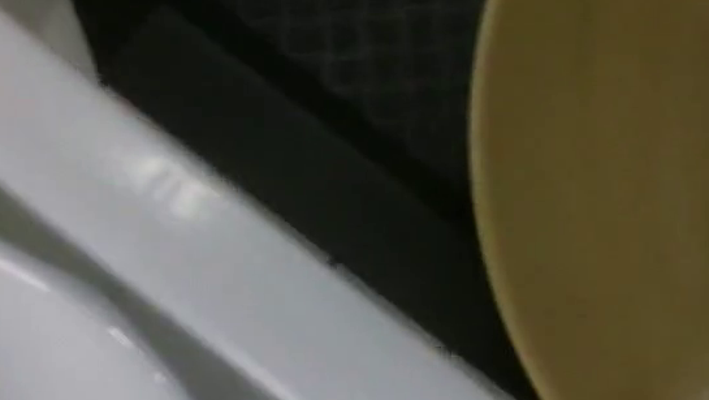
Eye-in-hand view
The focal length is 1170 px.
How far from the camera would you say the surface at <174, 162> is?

about 0.186 meters

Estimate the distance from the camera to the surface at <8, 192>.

about 0.190 meters

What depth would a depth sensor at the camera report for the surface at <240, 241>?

about 0.183 meters

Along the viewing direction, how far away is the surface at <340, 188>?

about 0.304 meters

